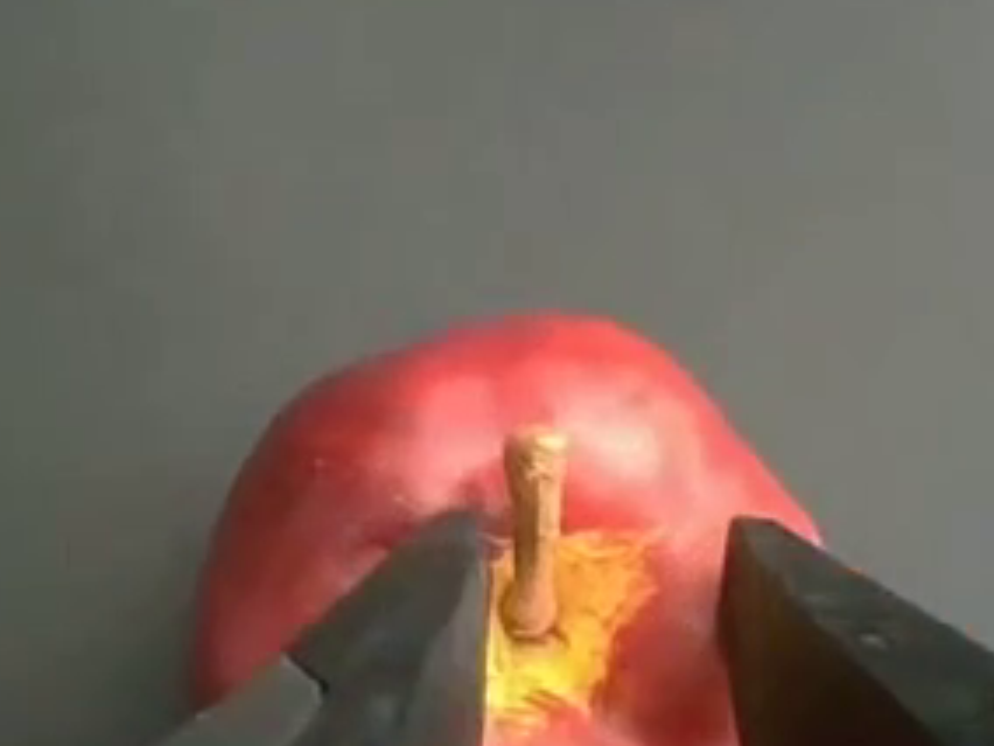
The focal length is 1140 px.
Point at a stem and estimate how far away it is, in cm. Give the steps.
Pixel: (533, 530)
Opposite edges: (535, 429), (535, 639)
Apparent size = 639 - 429 = 210 px
Actual size ≈ 1.9 cm
Distance from the camera = focal length · actual size / apparent size = 1140 · 1.9 / 210 = 10.3 cm
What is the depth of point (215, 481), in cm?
18.5
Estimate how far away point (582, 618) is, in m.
0.106
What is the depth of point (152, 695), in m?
0.174
